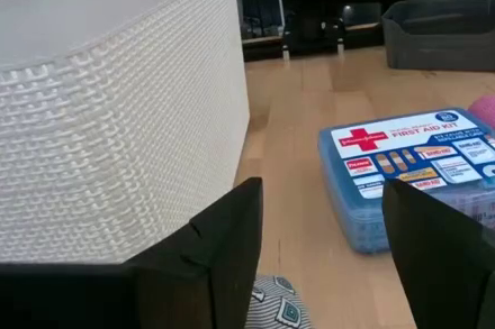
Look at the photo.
If the blue first-aid box at <437, 149> were dragged vertically to the bottom of the photo, would the bottom-right quarter contain it? -> yes
Someone sees this photo reflected in a mirror. Which half, left or right, should they look at to find the pink roll at <492, 108>? -> left
